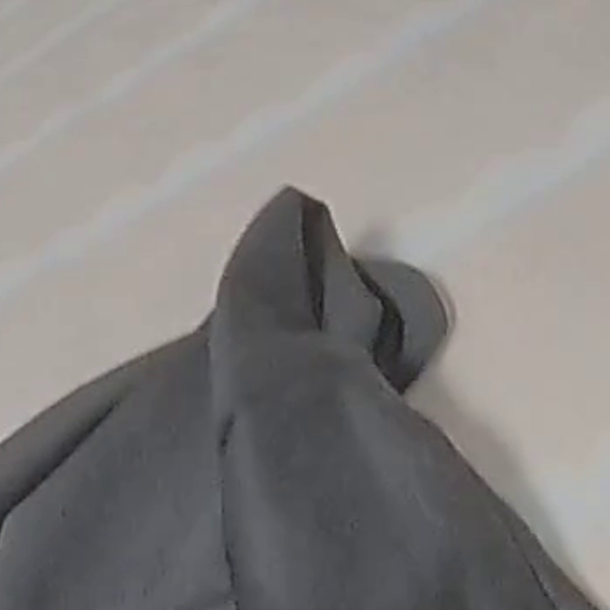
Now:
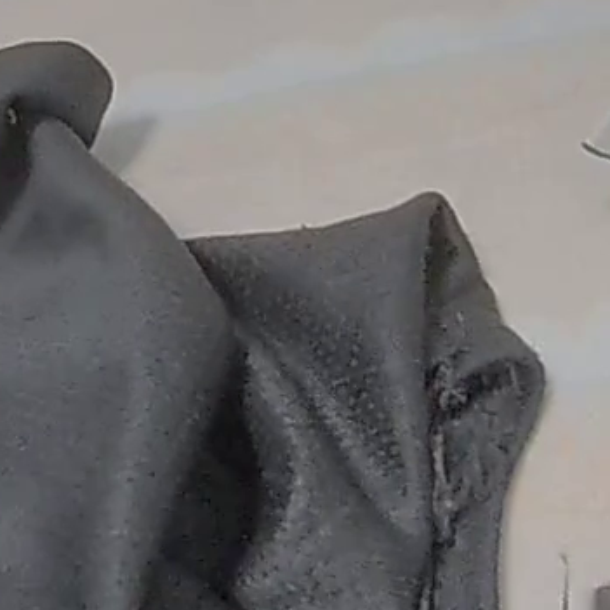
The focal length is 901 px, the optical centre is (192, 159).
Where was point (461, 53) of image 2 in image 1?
out of view
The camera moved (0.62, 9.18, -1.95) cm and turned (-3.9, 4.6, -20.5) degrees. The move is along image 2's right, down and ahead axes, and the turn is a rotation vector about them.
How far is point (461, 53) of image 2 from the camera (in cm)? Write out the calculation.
Same point in image 1: out of view, so can't triangulate
Estimated depth: about 17.4 cm
